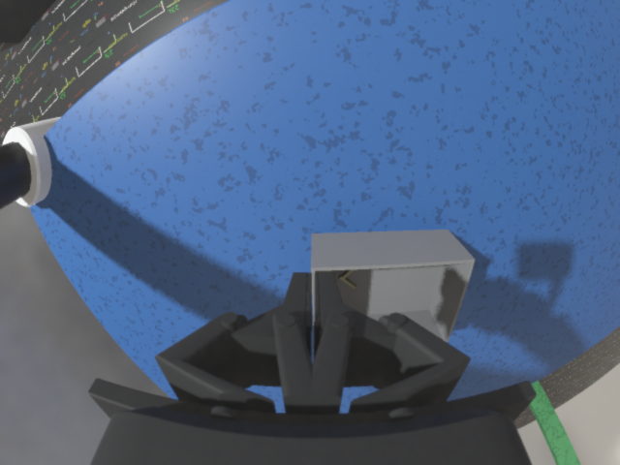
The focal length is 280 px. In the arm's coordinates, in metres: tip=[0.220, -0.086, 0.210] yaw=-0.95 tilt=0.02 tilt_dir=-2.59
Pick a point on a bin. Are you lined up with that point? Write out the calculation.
Bin: pixel (398, 286)
Going straight down, the gripper lands at: (313, 194)
Gap right in the image ~ 0.077 m
Gap up in the image ~ -0.085 m
Image right, in the arm's axes = (cos(yaw), sin(yaw)) = (cos(-0.95), sin(-0.95)) = (0.582, -0.813)
Image up, in the arm's axes = (-sin(yaw), cos(yaw)) = (0.813, 0.582)
Move = gap right * image right + gap up * image up = 0.077 * (0.582, -0.813) + (-0.085) * (0.813, 0.582) = (-0.024, -0.112) m
Goal = tip + move = (0.220, -0.086) + (-0.024, -0.112) = (0.196, -0.198) m
Distance to move = sqrt((-0.024)**2 + (-0.112)**2) = 0.115 m
Lined up (within 0.02 m)? 0.115 >= 0.02, so no
